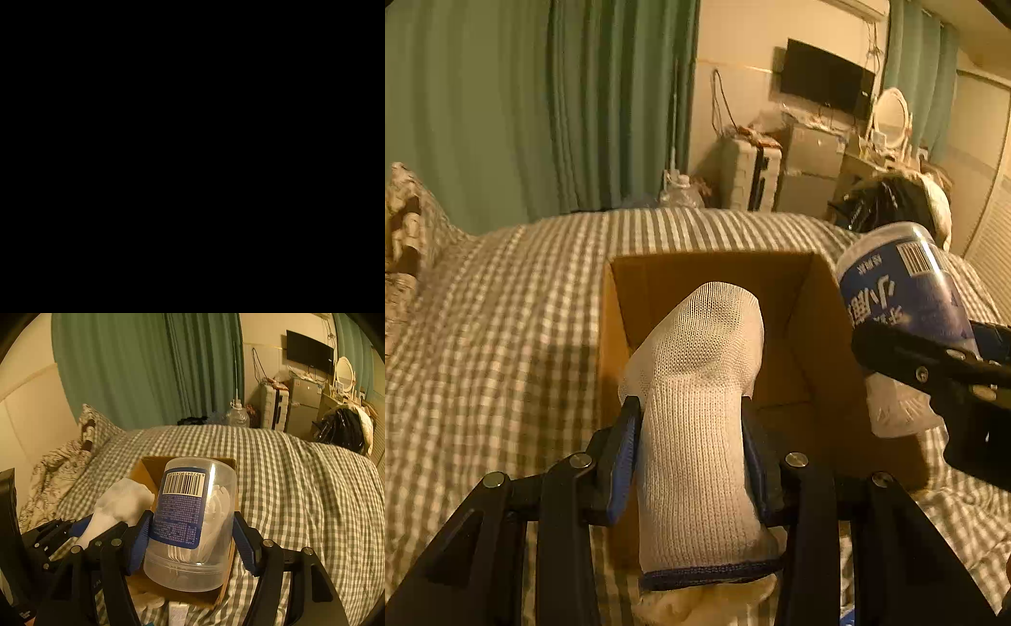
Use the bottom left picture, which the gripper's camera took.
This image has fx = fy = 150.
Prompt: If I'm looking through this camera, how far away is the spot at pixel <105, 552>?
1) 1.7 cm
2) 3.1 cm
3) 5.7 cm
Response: 3) 5.7 cm

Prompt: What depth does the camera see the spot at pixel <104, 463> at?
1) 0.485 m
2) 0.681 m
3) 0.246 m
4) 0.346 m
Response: 1) 0.485 m

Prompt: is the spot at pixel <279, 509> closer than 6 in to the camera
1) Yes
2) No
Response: 2) No

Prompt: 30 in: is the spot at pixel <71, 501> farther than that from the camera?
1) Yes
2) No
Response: 2) No

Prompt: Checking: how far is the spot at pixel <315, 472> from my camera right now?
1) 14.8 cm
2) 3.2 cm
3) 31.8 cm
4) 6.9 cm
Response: 3) 31.8 cm

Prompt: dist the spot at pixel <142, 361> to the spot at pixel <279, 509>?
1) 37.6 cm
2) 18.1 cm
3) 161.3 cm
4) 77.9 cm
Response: 3) 161.3 cm

